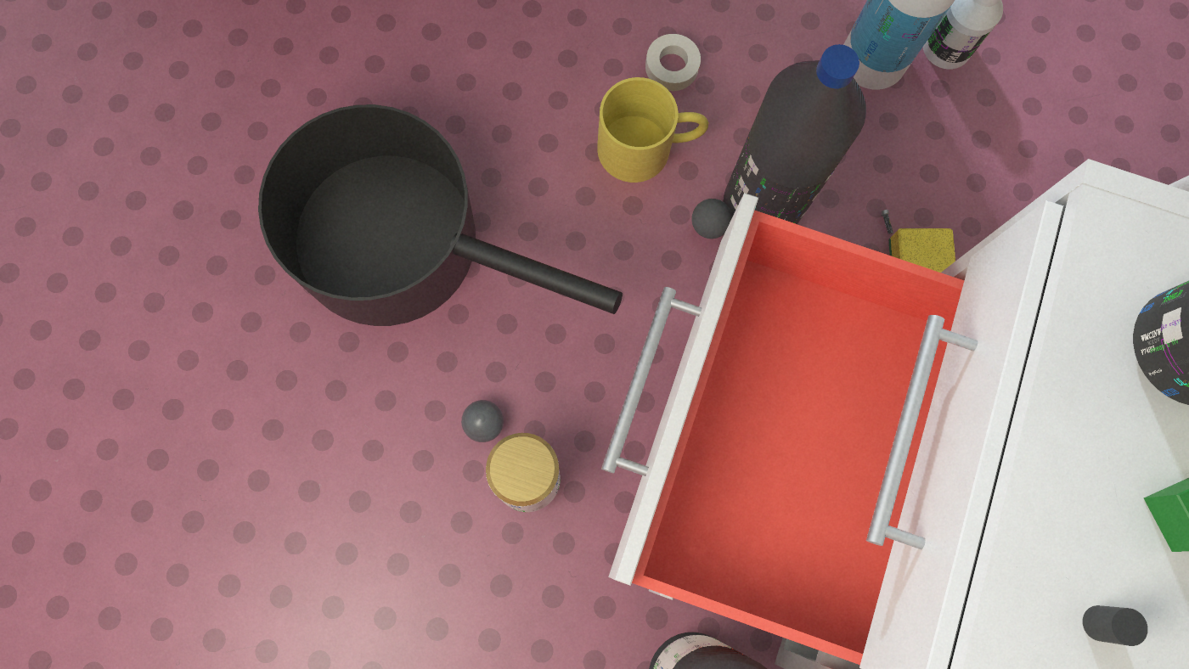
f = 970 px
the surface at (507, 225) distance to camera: 41.4in
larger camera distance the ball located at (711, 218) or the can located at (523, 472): The ball
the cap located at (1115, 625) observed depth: 20.3in
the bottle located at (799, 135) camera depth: 32.2in
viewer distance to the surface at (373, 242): 40.9in
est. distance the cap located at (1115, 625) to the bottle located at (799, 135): 17.9in
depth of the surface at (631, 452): 39.4in
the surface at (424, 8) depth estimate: 43.6in
